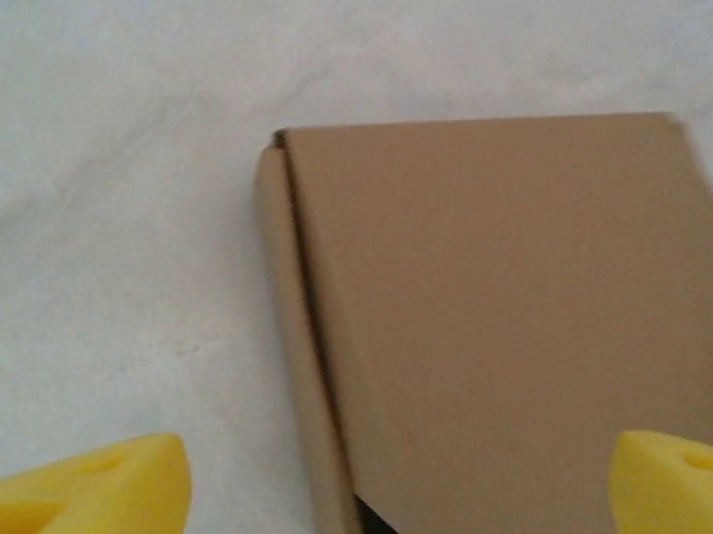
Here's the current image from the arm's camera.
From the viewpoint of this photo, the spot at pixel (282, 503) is 21.9 centimetres away.
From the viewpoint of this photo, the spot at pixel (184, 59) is 25.1 centimetres away.
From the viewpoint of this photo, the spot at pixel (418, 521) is 16.9 centimetres away.
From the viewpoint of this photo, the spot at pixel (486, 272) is 20.5 centimetres away.
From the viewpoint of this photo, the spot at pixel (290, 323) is 21.4 centimetres away.
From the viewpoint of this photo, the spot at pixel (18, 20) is 23.4 centimetres away.
